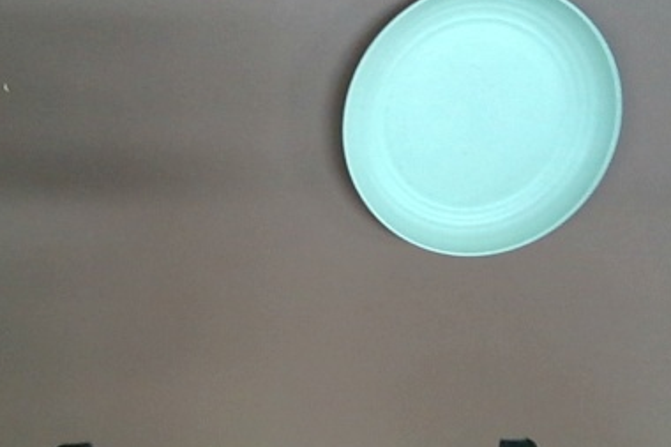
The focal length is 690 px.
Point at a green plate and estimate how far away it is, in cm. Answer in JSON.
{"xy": [482, 112], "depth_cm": 56.1}
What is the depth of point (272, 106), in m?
0.551
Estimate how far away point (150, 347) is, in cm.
61.9
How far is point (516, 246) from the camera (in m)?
0.591
